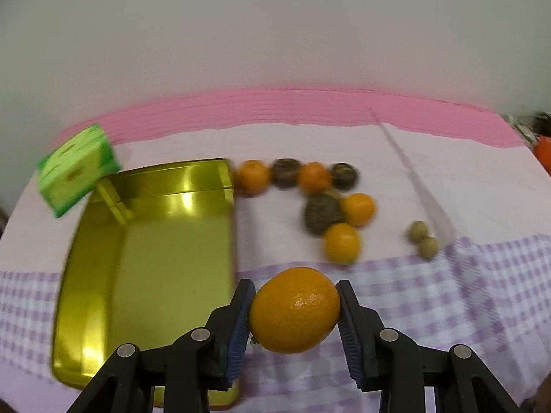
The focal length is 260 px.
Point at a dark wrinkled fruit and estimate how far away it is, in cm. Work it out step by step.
Pixel: (323, 211)
Edges: (304, 222), (339, 202)
Apparent size = sqrt((339 - 304)^2 + (222 - 202)^2) = 40 px
Actual size: about 4.2 cm
Depth = focal length * actual size / apparent size = 260 * 4.2 / 40 = 27.3 cm
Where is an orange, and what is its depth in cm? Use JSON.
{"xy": [293, 312], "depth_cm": 9.5}
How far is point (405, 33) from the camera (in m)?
0.39
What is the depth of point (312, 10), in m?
0.35
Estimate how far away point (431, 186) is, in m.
0.30
